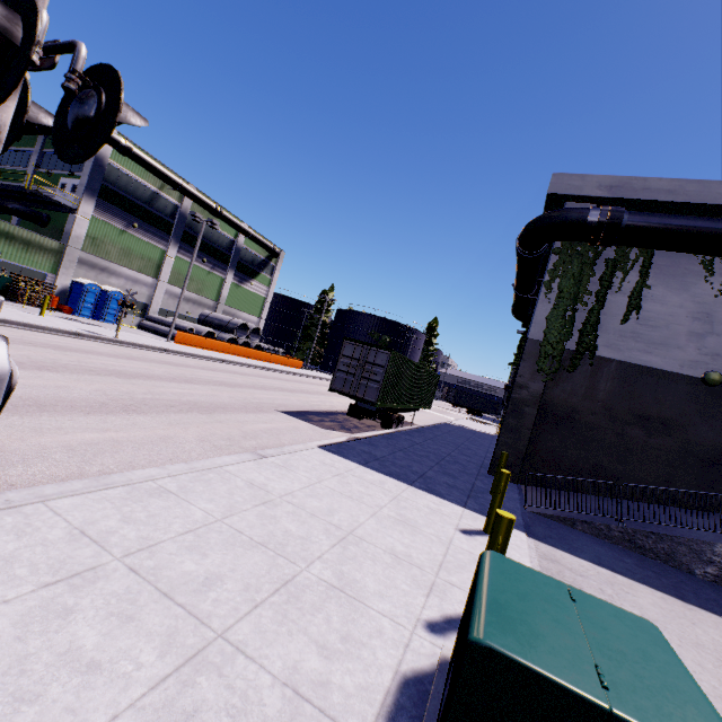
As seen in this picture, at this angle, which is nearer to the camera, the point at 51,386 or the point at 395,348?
the point at 51,386

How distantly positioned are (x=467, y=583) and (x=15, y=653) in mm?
4373

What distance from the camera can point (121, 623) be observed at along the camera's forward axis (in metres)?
2.61

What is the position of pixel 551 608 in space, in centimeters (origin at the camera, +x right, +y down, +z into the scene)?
(128, 167, 243)

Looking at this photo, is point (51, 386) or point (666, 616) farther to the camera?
point (51, 386)

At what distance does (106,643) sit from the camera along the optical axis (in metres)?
2.43

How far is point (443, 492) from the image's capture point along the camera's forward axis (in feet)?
28.1

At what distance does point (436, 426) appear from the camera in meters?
23.4

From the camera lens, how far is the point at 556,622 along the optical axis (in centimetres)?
229

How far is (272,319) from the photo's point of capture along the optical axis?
72688mm

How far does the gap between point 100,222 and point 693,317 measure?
125 feet

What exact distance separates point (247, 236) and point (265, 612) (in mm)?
44342

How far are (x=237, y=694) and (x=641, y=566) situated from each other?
8.65 metres

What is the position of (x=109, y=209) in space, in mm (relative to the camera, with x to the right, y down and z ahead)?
(-20870, -12616, 30016)

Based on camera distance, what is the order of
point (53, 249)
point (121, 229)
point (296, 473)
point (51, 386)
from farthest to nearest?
point (121, 229) > point (53, 249) > point (51, 386) > point (296, 473)

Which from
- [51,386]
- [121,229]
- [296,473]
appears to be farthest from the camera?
[121,229]

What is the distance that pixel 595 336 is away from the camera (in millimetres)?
12234

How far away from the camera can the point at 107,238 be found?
1198 inches

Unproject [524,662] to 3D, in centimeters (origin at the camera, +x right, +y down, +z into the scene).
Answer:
(83, 153, 184)

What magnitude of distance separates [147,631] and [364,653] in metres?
1.69

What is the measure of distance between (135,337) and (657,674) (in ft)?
89.5

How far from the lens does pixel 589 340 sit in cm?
1226

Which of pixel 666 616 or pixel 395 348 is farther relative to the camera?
pixel 395 348
